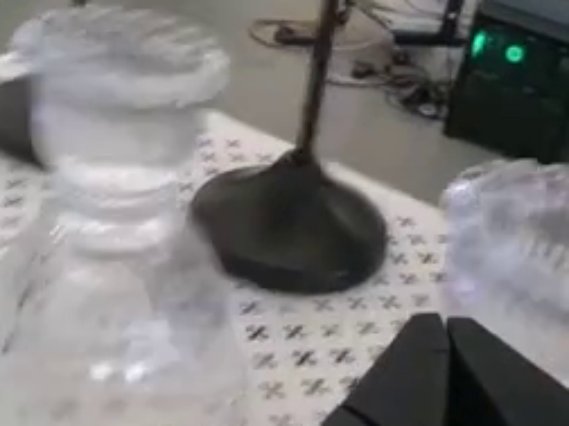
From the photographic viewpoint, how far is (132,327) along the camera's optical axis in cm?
16.5

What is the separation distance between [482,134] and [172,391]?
2.668 m

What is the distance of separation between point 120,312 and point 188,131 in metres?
0.045

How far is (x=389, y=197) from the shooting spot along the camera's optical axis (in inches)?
11.45

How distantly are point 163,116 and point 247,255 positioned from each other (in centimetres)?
10.1

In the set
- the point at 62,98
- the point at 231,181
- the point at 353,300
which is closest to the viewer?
the point at 62,98

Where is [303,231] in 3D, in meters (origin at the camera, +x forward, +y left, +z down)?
(0.233, -0.007, 0.006)

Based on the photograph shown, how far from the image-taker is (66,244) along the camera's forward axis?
156 mm

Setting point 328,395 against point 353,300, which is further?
point 353,300

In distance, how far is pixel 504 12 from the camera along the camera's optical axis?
2.607 meters

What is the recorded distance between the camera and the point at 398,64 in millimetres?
3257

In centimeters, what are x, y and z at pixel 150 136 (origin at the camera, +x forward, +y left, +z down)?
(13.7, 2.4, -1.4)

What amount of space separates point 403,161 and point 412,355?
2.417 meters

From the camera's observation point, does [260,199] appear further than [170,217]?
Yes

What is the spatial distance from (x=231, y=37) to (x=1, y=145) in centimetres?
297.1

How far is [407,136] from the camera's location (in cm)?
262.8

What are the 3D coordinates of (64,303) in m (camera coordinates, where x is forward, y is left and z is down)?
(0.160, 0.045, 0.019)

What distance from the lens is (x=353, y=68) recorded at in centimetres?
311.6

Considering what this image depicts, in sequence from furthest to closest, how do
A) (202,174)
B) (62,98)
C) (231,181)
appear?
(202,174), (231,181), (62,98)

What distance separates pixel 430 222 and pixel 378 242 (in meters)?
0.041

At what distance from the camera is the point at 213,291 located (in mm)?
182

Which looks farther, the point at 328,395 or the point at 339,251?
the point at 339,251

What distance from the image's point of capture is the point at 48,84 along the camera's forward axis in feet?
0.445
